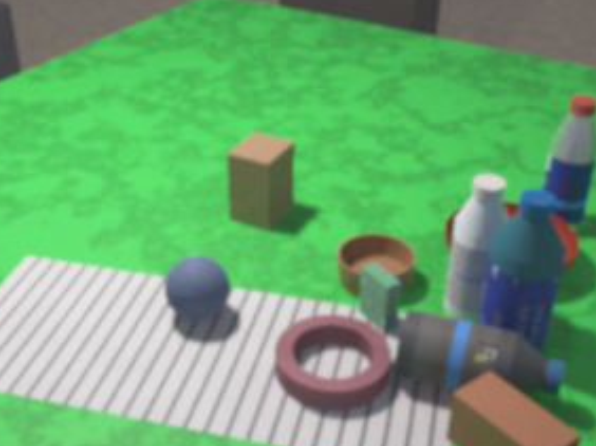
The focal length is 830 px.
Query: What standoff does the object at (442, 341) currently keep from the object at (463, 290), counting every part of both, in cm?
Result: 5.7
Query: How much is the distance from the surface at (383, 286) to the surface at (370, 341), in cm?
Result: 5.7
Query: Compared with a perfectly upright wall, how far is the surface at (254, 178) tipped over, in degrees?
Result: 0
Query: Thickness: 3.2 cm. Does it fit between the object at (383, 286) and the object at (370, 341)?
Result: Nope.
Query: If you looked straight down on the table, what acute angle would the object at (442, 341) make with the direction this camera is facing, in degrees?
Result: 71
